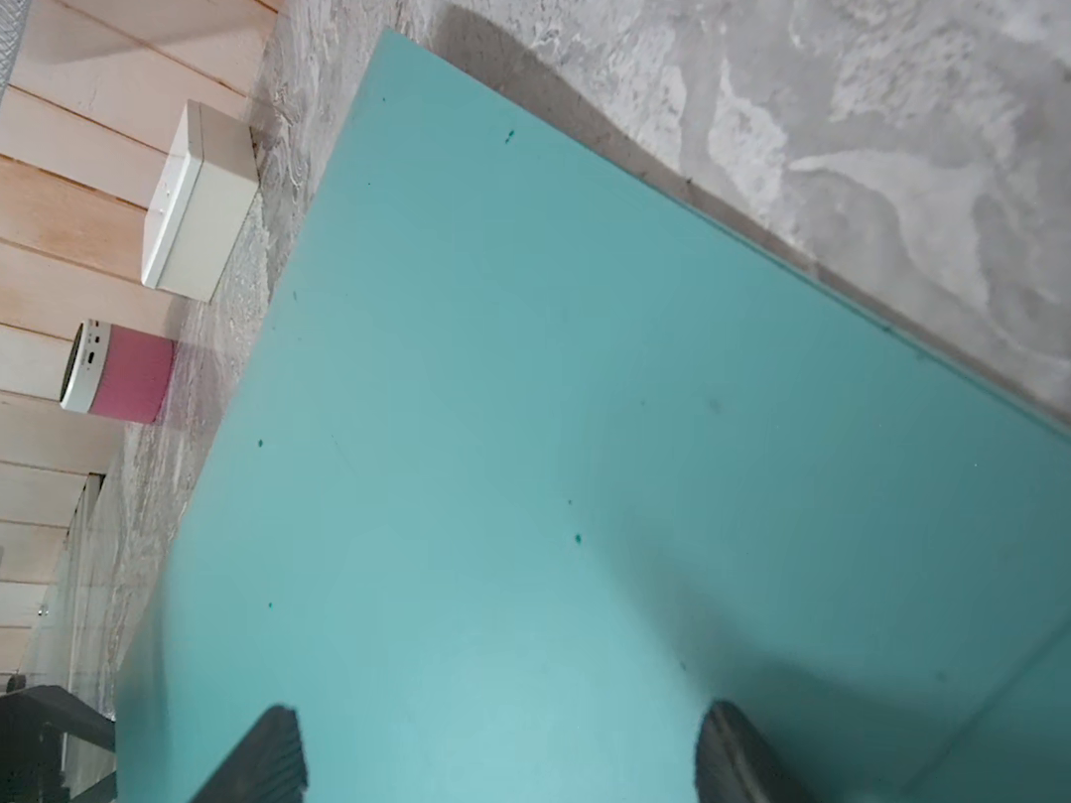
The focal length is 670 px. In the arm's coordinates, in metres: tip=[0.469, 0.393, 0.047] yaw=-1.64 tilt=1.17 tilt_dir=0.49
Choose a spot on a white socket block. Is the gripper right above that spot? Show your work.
White socket block: at (205, 189)
Spot straight below the gripper: (624, 732)
Gap right in the image ≈ -0.262 m
Gap up in the image ≈ 0.251 m
Image right, in the arm's axes = (cos(yaw), sin(yaw)) = (cos(-1.64), sin(-1.64)) = (-0.069, -0.998)
Image up, in the arm's axes = (-sin(yaw), cos(yaw)) = (0.998, -0.069)
Move = gap right × image right + gap up × image up = -0.262 × (-0.069, -0.998) + 0.251 × (0.998, -0.069) = (0.269, 0.244) m
Target = tip + move = (0.469, 0.393) + (0.269, 0.244) = (0.738, 0.637) m
Distance to move = √(0.269² + 0.244²) = 0.363 m
Lined up (within 0.02 m)? 0.363 ≥ 0.02, so no
